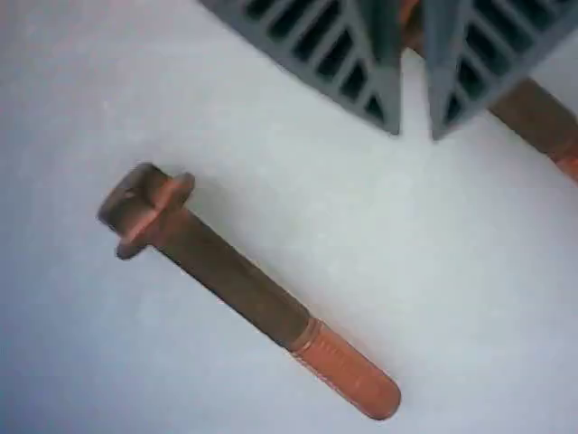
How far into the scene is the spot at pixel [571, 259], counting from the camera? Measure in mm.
180 mm.
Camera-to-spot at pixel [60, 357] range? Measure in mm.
161 mm.
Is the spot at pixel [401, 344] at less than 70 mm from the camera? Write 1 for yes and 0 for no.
0
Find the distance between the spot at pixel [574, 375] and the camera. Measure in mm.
162 mm.
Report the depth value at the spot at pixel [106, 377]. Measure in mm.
158 mm.
